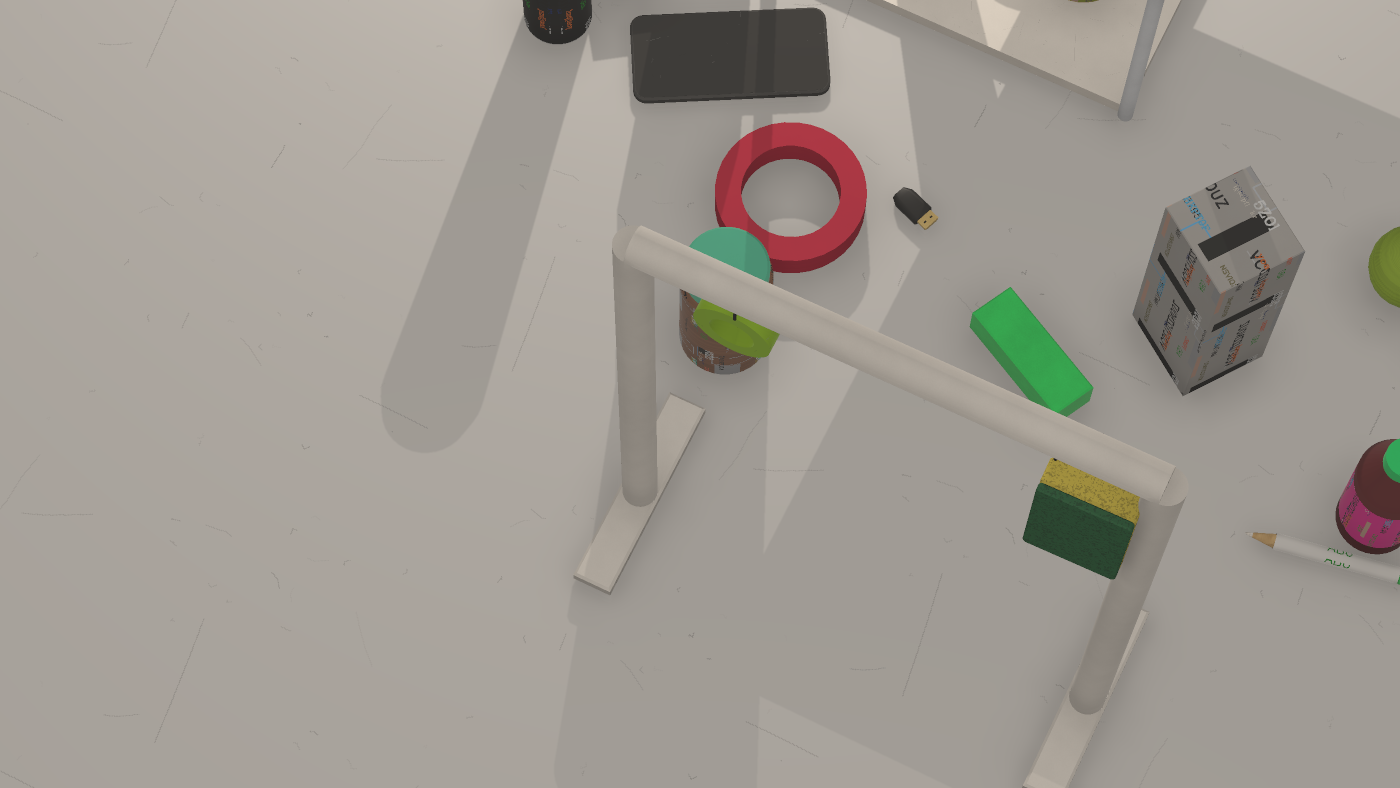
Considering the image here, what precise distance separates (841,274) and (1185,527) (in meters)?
0.323

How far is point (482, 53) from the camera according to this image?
110.40 inches

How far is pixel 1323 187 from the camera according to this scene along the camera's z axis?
276.7cm

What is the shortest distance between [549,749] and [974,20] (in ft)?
2.184

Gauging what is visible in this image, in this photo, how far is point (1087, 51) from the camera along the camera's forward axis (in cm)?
279.4

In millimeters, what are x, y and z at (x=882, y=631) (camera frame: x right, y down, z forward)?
(134, 174, 2637)

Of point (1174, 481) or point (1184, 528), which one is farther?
point (1184, 528)

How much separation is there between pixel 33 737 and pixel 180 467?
0.229 metres

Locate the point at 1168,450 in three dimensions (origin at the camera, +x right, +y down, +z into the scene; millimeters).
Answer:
(350, 42, 2689)

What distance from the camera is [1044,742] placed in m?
2.596

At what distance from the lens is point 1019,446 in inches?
105.89

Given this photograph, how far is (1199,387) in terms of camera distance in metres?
2.705

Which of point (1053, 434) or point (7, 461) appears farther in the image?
point (7, 461)

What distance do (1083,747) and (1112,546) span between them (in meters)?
0.381

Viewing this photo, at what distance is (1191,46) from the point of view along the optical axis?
2.810m

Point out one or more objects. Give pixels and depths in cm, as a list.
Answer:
- plug (914,208): 274.8 cm
- box (1217,280): 252.1 cm

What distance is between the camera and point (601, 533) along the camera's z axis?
2.650 metres
